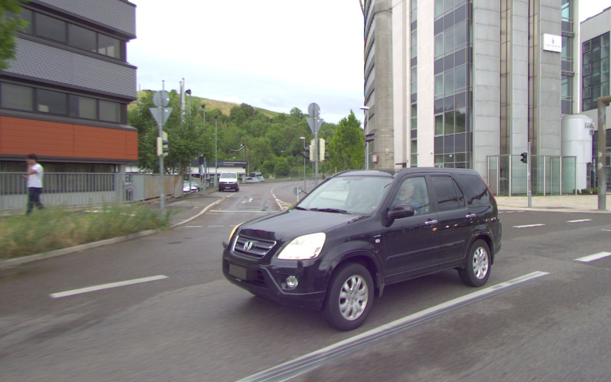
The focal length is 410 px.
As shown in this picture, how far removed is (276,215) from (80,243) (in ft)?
19.5

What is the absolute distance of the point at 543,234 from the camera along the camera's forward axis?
1079 centimetres

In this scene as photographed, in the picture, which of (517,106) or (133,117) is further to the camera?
(517,106)

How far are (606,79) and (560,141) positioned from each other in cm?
2956

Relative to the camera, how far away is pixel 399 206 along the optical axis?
4674mm

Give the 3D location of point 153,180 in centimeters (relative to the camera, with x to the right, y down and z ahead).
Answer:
(-816, -57, 2191)

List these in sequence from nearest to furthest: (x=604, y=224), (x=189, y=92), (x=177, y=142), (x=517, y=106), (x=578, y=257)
(x=578, y=257)
(x=604, y=224)
(x=177, y=142)
(x=517, y=106)
(x=189, y=92)

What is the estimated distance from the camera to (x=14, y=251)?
7615 mm

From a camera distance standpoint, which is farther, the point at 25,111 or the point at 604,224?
the point at 25,111

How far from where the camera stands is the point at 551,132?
1318 inches

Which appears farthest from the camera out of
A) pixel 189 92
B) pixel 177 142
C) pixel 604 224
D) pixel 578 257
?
pixel 189 92

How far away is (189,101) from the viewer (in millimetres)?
38458

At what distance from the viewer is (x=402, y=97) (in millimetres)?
43674

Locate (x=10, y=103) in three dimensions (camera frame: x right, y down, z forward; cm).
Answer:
(-1519, -432, 2106)

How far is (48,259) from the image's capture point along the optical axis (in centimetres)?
788

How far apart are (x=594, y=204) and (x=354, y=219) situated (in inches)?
926

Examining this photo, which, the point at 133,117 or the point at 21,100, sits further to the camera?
the point at 133,117

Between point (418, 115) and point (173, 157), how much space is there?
23.1 metres

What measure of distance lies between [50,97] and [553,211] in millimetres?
29579

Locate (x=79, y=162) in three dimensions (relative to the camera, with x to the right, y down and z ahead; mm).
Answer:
(-13622, -1650, 24674)

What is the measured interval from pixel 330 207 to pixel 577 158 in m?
38.4

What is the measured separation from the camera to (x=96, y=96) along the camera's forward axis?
81.3 feet

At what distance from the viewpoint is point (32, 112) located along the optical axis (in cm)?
2181
